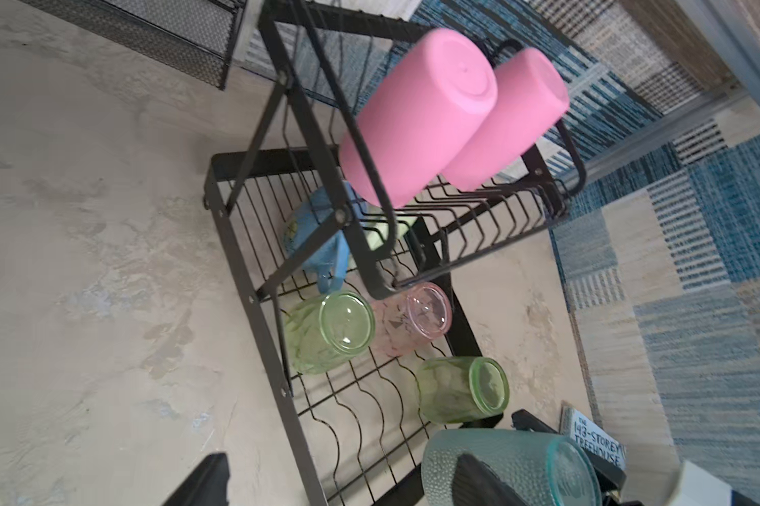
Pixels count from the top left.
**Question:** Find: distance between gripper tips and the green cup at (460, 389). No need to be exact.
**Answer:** 0.35 m

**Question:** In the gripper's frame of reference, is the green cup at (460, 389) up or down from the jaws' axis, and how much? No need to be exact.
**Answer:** 0.21 m down

